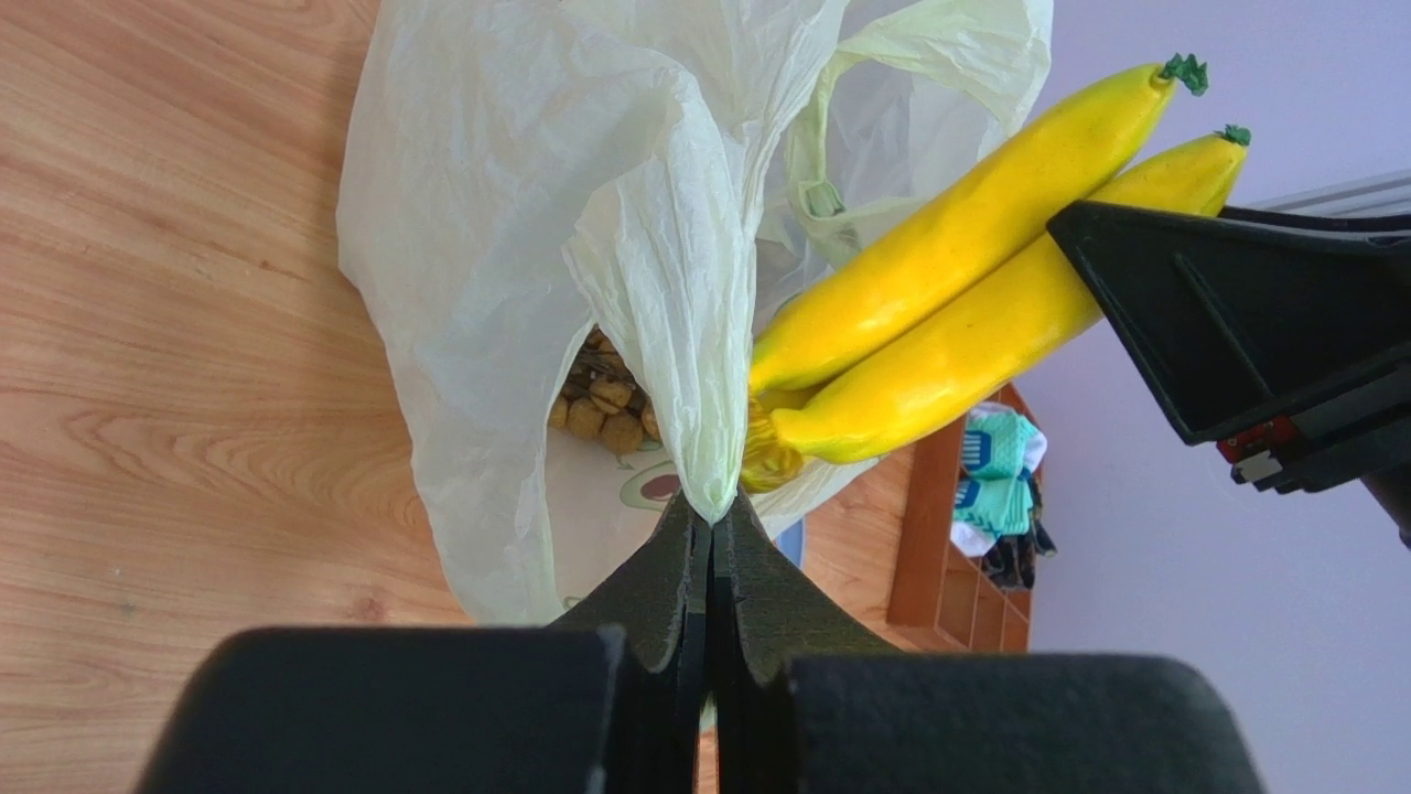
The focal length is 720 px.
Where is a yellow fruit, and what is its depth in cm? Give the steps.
Location: (1080, 141)
Endpoints: (948, 190), (1001, 262)
Size in the image = √((1001 − 948)² + (262 − 190)²) = 89 px
Real size ≈ 2.9 cm
Depth = focal length × real size ÷ size in the image = 720 × 2.9 ÷ 89 = 23.5 cm
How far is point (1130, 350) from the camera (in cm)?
21.0
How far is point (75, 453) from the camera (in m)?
0.251
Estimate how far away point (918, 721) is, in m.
0.031
